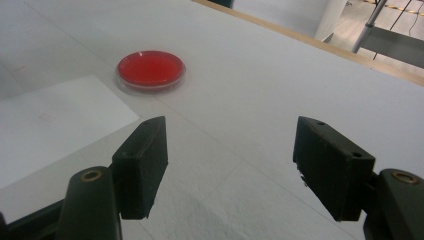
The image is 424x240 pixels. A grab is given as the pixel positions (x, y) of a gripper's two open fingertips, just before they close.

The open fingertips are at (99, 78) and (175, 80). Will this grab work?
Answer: No

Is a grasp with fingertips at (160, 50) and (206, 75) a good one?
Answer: No

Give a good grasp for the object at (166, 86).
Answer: [[112, 76], [189, 73]]

